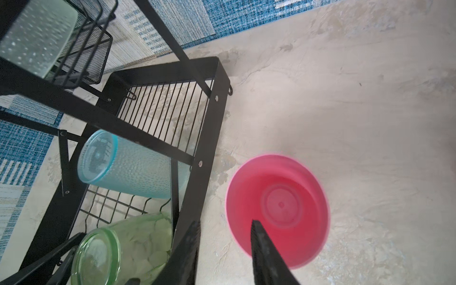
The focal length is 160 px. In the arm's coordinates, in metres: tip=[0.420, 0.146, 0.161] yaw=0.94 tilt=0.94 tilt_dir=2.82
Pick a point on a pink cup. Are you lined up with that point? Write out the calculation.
Pink cup: at (278, 204)
Spot straight below the gripper: (265, 222)
Gap right in the image ≈ 0.020 m
Gap up in the image ≈ 0.021 m
Image right, in the arm's axes = (cos(yaw), sin(yaw)) = (cos(0.94), sin(0.94)) = (0.590, 0.808)
Image up, in the arm's axes = (-sin(yaw), cos(yaw)) = (-0.808, 0.590)
Move = gap right × image right + gap up × image up = 0.020 × (0.590, 0.808) + 0.021 × (-0.808, 0.590) = (-0.005, 0.029) m
Target = tip + move = (0.420, 0.146) + (-0.005, 0.029) = (0.415, 0.175) m
Distance to move = √((-0.005)² + 0.029²) = 0.029 m
Lined up (within 0.02 m)? 0.029 ≥ 0.02, so no
